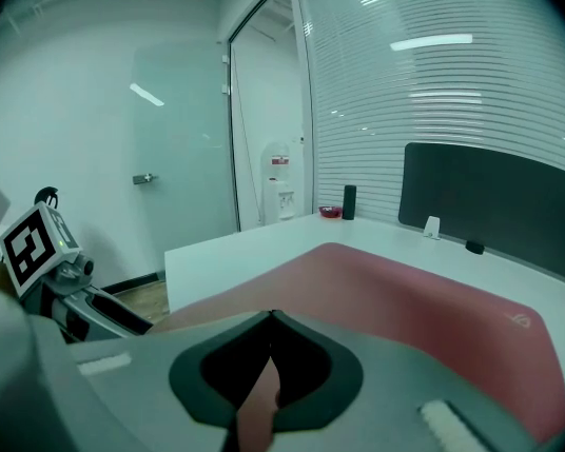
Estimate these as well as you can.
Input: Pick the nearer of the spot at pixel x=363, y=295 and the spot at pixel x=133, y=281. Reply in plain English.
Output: The nearer one is the spot at pixel x=363, y=295.
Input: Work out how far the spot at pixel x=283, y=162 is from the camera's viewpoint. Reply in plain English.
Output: 175.4 cm.
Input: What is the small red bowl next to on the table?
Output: A black cylindrical object
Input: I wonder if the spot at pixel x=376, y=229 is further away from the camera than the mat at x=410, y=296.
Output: yes
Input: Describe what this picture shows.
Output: A gripper is held over a white table with a large reddish mat, a dark monitor and a few small items on it, in a room with an open glass door and a water dispenser beyond it.
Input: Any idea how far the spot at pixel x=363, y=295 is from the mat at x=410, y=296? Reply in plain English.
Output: 6.7 cm
